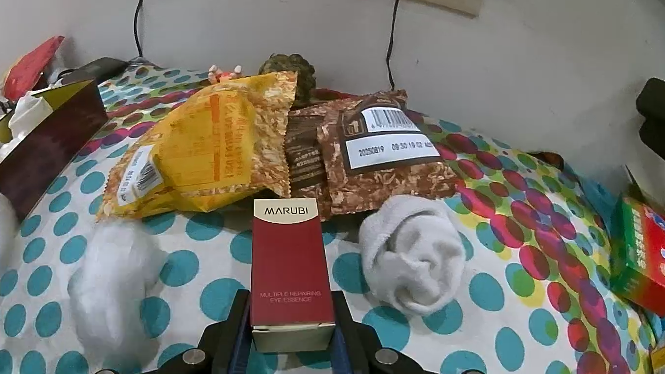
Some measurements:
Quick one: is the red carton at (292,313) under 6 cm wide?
Yes
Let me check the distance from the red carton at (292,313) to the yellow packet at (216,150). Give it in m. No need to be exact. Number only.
0.10
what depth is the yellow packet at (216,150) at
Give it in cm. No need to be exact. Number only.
16
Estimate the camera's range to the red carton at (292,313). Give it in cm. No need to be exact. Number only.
10
